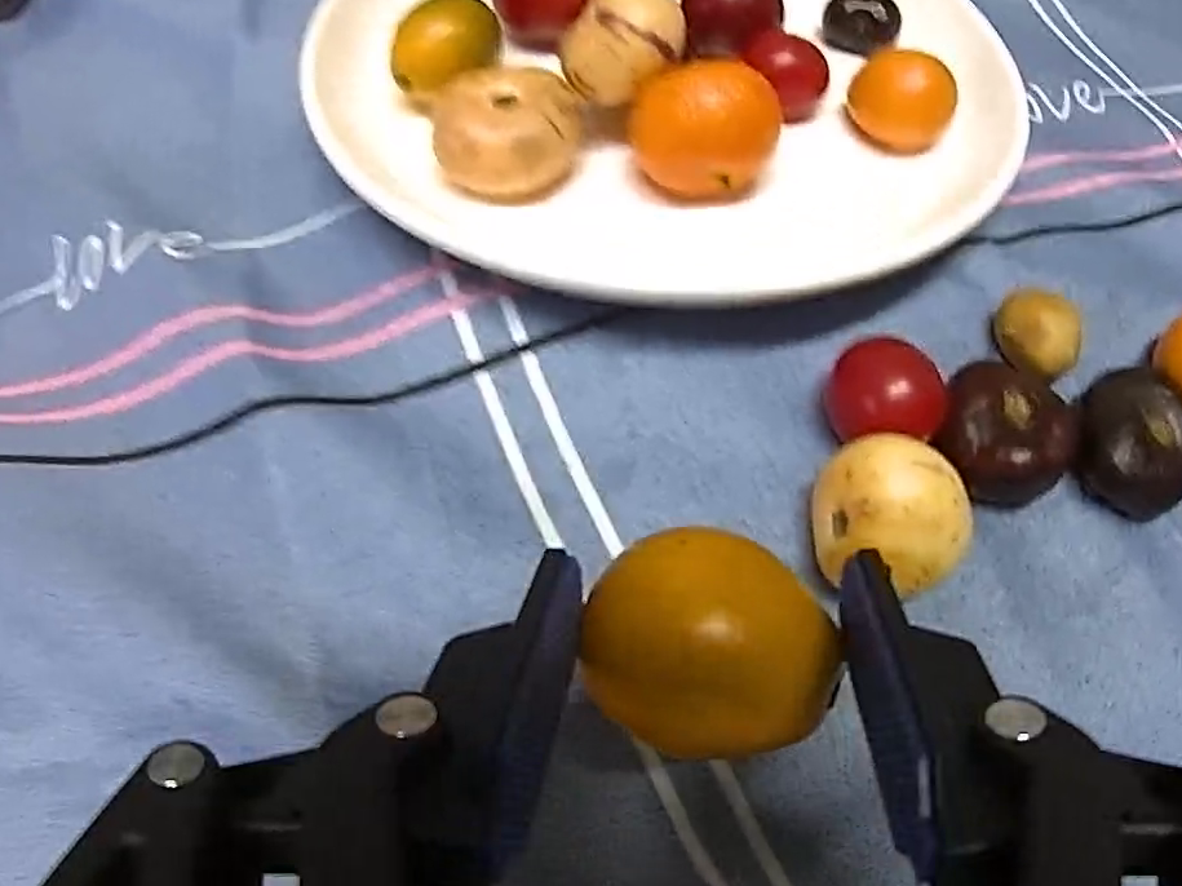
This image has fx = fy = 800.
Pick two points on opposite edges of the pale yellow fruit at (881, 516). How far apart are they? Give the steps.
Physical size ≈ 3.8 cm
Endpoints: (809, 516), (973, 516)
Apparent size = 973 − 809 = 164 px
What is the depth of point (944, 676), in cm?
8.6
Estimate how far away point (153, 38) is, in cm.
27.0
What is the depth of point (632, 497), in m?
0.195
